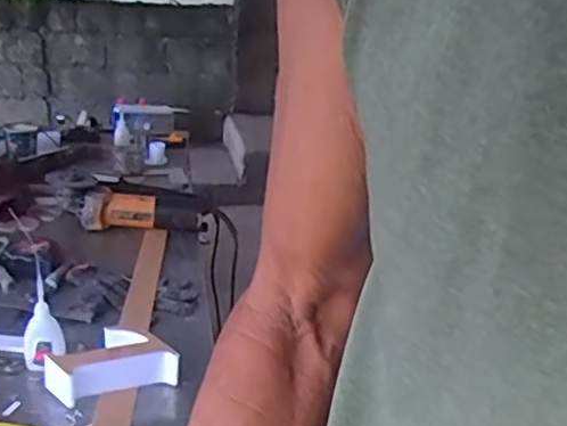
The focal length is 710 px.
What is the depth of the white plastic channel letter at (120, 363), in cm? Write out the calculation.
Edge pixels: (44, 382), (179, 354)
Real span ≈ 15.6 cm
Span in the image = sqrt((179 - 44)^2 + (382 - 354)^2) = 138 px
Distance = focal length * real span / span in the image = 710 * 15.6 / 138 = 80.3 cm
